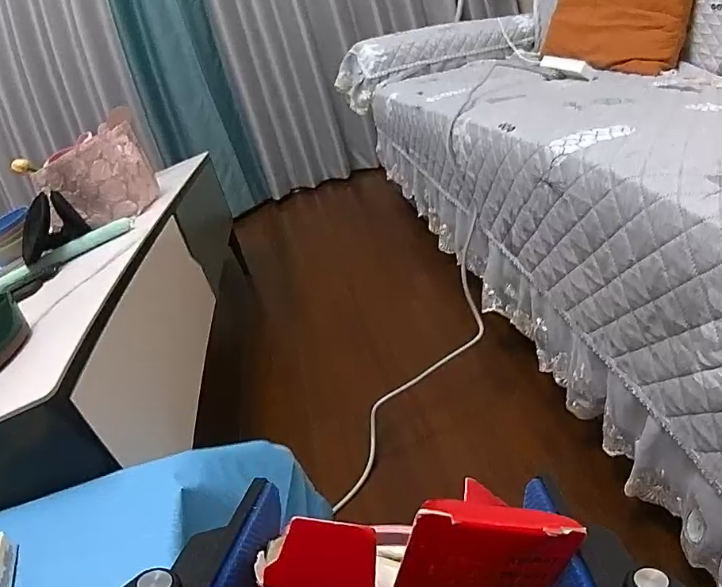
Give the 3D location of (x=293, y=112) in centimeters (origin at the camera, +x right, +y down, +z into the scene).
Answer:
(-30.2, -79.8, 202.4)

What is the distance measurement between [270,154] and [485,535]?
215.0 cm

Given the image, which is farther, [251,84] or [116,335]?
[251,84]

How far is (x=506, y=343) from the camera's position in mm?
884

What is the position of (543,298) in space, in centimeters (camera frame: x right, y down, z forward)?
(25.0, 0.3, 63.8)

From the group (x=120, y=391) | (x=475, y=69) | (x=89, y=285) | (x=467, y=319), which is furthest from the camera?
(x=475, y=69)

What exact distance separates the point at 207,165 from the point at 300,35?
93.6 cm

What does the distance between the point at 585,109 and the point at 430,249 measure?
72.2 cm

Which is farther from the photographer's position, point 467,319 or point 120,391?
point 467,319

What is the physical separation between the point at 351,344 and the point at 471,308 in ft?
0.871

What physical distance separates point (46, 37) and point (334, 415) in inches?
82.28

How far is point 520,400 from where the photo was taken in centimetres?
74.9

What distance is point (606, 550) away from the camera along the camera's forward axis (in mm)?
76

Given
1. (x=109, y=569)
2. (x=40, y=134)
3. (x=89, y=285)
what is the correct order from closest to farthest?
(x=109, y=569), (x=89, y=285), (x=40, y=134)

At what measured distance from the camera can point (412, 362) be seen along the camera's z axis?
924 mm

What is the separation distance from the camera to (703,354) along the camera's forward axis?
31.9 cm

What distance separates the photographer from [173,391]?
1.968 feet

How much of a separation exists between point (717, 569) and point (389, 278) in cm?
100.5

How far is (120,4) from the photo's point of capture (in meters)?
1.628

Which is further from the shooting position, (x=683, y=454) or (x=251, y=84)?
(x=251, y=84)

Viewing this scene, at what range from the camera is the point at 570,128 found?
549 mm

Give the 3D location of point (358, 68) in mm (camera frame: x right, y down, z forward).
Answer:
(-21, -758, 1517)

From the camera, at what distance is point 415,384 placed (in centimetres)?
86.3
